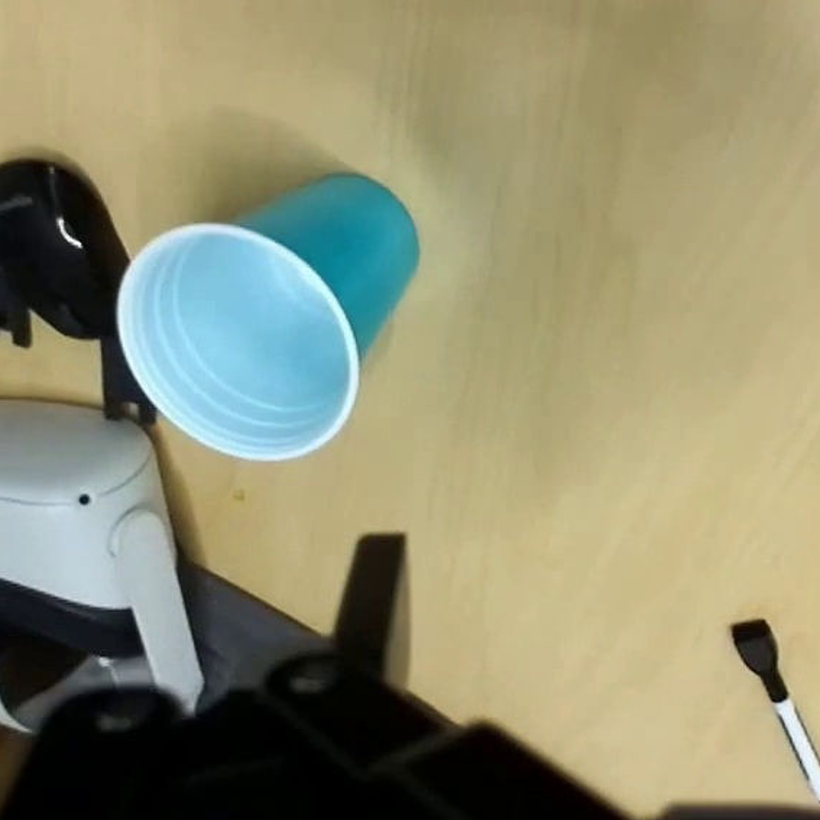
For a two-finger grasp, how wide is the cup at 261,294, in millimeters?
Close to 115 millimeters.
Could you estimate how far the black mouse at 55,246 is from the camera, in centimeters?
Approximately 49.7 centimeters.
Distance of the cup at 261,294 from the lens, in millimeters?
Estimated at 469 millimeters.
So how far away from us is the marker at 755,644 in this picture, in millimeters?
It's 531 millimeters away.
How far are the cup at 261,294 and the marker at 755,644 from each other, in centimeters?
29.3 centimeters or so.
